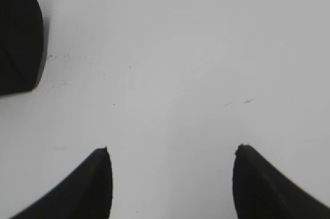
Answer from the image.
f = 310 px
In the pointing direction, the distance still to close between the jaws and the bag at <1, 32> is 25.5 centimeters.
Looking through the wrist camera, the vertical separation between the gripper's forward line and the bag at <1, 32> is 0.7 centimeters up.
To center on the bag at <1, 32>, the arm must translate left.
